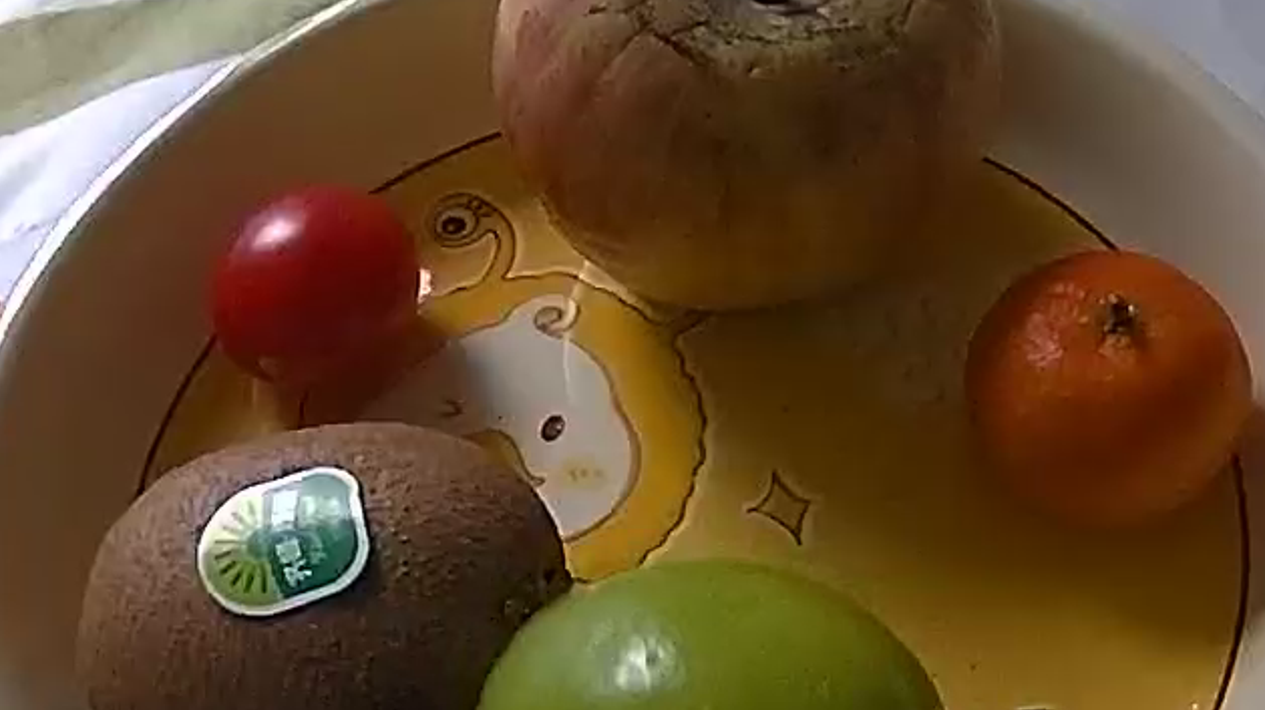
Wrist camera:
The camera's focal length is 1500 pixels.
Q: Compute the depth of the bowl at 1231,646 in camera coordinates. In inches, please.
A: 7.5 in.
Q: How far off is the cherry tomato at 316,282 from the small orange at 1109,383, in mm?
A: About 113 mm apart.
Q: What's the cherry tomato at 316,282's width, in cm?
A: 3.3 cm or so.
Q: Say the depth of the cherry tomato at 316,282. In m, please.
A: Approximately 0.215 m.
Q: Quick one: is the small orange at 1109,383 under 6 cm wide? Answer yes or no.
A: Yes.
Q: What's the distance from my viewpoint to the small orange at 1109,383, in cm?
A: Depth: 18.5 cm.
